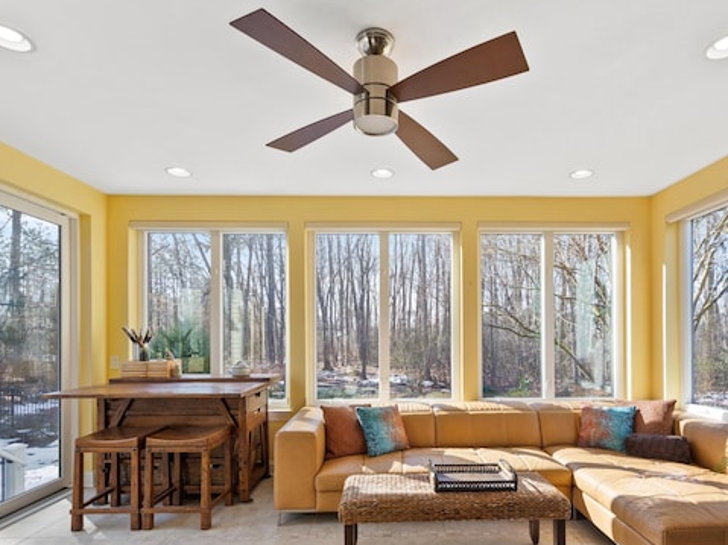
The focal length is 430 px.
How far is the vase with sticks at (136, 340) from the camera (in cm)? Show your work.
Endpoints: (142, 329), (142, 361)
Actual size: about 27.6 cm
Size in the image = 361 - 329 = 32 px
Depth = focal length * actual size / size in the image = 430 * 27.6 / 32 = 370.9 cm
